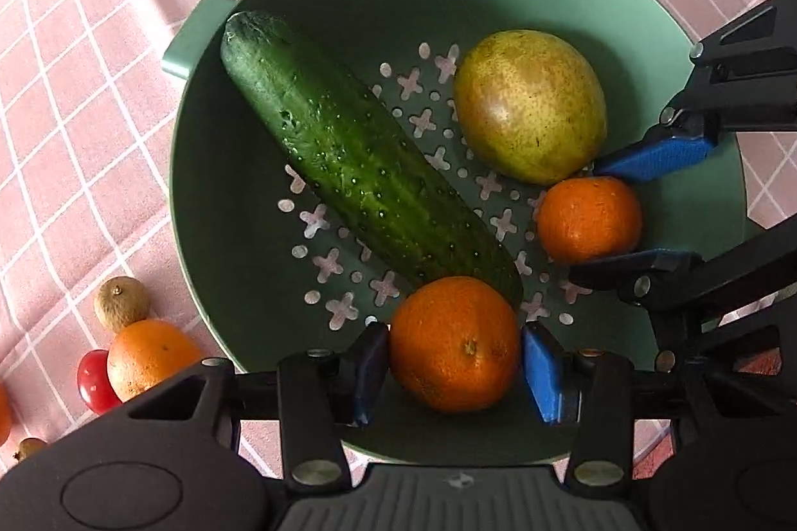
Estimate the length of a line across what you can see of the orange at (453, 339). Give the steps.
Physical size ~ 4.1 cm
Edge pixels: (452, 277), (456, 412)
Apparent size = sqrt((456 - 452)**2 + (412 - 277)**2) = 135 px
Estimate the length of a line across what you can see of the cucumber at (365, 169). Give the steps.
Physical size ~ 3.5 cm
Edge pixels: (326, 203), (406, 135)
Apparent size = sqrt((406 - 326)**2 + (203 - 135)**2) = 105 px
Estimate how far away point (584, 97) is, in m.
0.17
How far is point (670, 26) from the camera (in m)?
0.17
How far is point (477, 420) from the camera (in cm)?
13.8
